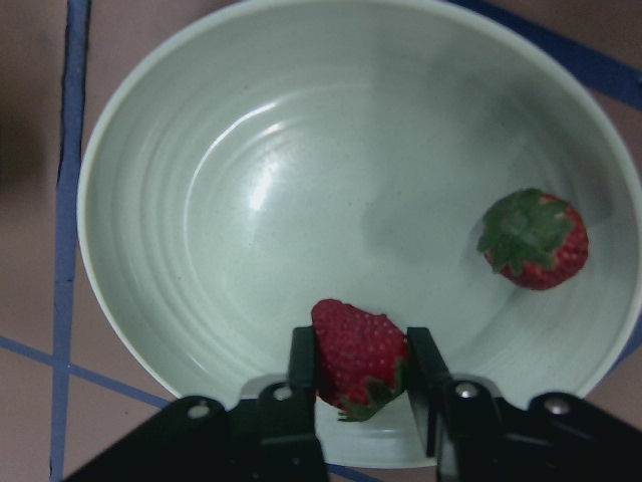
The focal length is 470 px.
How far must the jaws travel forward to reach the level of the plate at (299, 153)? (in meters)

0.017 meters.

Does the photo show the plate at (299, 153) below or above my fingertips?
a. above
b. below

a. above

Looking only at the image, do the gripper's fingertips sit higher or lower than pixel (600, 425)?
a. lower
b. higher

b. higher

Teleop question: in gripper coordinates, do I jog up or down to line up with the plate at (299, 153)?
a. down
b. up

b. up

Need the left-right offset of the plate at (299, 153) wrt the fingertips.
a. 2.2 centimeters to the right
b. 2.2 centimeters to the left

b. 2.2 centimeters to the left

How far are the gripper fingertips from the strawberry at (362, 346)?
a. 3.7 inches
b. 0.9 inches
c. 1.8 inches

b. 0.9 inches

